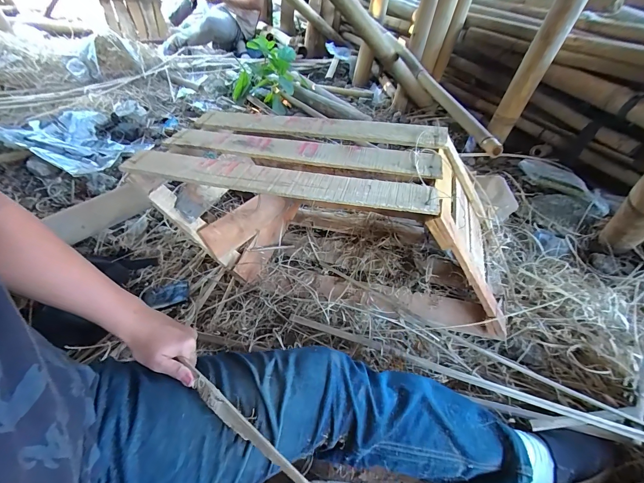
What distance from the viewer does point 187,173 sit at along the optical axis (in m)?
0.570

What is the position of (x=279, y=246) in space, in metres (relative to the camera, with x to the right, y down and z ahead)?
(-0.116, 0.012, 0.823)

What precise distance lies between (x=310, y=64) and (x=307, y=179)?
167.3cm

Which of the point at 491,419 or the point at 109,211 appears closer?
the point at 491,419

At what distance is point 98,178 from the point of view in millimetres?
1045

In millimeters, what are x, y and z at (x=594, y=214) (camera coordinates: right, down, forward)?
(858, -87, 958)

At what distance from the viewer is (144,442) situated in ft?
1.163

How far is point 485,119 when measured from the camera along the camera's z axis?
52.09 inches

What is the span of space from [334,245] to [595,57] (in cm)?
112.3

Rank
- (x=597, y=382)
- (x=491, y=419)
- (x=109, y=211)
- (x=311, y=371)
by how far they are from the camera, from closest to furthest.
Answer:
(x=311, y=371), (x=491, y=419), (x=597, y=382), (x=109, y=211)

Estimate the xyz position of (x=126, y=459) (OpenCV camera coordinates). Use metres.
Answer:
(-0.220, 0.244, 0.341)

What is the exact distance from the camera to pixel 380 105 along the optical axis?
158.6cm

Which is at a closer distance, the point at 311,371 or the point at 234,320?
the point at 311,371

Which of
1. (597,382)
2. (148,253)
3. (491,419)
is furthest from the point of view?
(148,253)

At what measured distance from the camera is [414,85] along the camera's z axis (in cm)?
133.4

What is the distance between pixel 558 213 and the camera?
99.0 centimetres

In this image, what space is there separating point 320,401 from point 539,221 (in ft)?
3.072

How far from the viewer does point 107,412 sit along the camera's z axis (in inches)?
14.20

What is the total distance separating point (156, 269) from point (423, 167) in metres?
0.699

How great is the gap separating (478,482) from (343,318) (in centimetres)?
35.8

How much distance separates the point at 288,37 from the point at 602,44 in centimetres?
174.1

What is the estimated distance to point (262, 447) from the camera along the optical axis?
1.156 feet

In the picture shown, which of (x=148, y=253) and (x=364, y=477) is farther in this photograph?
(x=148, y=253)
